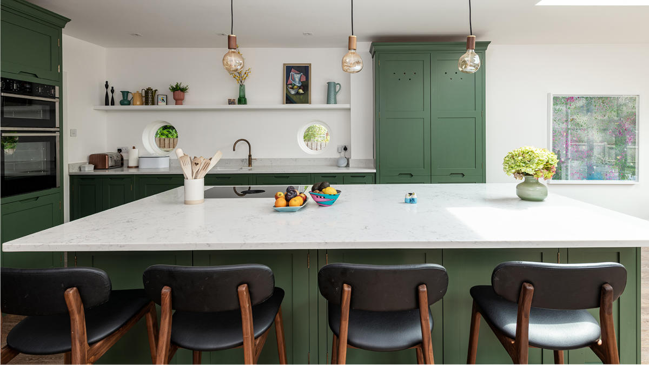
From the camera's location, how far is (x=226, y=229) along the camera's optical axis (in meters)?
1.84

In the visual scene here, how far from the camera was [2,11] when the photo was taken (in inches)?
127

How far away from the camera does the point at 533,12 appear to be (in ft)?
13.5

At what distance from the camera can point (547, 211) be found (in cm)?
226

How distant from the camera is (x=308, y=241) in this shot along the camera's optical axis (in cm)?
164

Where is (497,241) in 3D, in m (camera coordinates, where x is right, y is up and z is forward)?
(0.69, -0.24, 1.63)

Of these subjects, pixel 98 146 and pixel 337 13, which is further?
pixel 98 146

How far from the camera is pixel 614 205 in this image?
5574 millimetres

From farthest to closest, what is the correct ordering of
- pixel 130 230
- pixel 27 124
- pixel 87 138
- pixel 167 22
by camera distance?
pixel 87 138 → pixel 167 22 → pixel 27 124 → pixel 130 230

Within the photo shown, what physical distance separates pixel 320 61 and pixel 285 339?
4.25 meters

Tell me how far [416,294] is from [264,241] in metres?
0.62

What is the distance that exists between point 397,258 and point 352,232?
0.32 m

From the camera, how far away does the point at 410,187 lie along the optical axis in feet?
11.0

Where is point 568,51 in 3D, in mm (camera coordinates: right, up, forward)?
(3238, 1743, 5441)

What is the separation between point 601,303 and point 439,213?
90 cm

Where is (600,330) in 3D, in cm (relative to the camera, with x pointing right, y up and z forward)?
(104, -56, 155)

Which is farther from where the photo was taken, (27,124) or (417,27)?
(417,27)

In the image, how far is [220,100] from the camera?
18.2 feet

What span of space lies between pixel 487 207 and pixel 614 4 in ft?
9.94

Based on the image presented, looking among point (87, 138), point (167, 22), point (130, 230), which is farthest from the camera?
point (87, 138)

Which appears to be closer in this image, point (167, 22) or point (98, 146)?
point (167, 22)

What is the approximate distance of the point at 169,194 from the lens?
306 centimetres

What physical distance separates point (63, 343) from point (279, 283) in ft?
2.91
